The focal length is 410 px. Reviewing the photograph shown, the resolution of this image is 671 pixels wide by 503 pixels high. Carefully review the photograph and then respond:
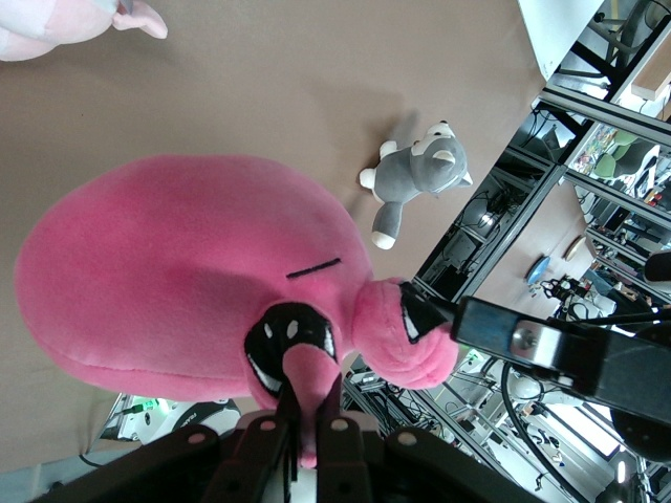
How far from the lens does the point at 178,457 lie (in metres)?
0.102

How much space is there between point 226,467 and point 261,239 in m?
0.119

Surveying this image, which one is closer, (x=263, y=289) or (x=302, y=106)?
(x=263, y=289)

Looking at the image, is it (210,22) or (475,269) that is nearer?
(210,22)

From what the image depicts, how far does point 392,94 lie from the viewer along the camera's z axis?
753 mm

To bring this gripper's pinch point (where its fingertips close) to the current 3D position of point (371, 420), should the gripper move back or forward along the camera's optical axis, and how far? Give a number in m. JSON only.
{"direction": "back", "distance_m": 0.040}

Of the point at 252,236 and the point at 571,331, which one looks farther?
the point at 571,331

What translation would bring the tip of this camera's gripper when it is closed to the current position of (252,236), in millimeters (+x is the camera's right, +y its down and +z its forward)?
(-31, -72, 31)

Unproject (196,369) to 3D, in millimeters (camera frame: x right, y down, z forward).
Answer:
(-64, 51, 182)

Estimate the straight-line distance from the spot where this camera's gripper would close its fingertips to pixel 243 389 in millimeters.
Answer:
40

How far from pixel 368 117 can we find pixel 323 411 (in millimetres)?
688

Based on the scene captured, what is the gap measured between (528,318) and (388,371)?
0.121 metres

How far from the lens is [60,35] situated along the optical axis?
0.293m

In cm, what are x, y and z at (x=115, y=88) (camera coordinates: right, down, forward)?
(-25.1, -18.9, 45.4)

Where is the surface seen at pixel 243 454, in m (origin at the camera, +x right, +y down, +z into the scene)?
(-0.024, 0.049, 0.100)

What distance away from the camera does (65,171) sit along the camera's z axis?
46.6 cm

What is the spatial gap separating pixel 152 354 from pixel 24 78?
38.4 centimetres

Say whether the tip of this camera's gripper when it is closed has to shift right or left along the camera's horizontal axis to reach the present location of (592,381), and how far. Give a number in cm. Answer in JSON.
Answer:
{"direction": "right", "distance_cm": 16.4}

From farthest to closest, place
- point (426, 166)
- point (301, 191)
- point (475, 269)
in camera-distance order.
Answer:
1. point (475, 269)
2. point (426, 166)
3. point (301, 191)

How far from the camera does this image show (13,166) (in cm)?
43.1

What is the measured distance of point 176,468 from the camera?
0.100 m

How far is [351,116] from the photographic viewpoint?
2.348 ft

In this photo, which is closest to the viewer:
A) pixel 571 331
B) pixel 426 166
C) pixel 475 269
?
pixel 571 331

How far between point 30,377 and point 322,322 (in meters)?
0.629

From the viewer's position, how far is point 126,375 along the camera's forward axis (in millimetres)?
180

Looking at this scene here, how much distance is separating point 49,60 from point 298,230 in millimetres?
379

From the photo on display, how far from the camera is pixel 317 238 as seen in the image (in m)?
0.208
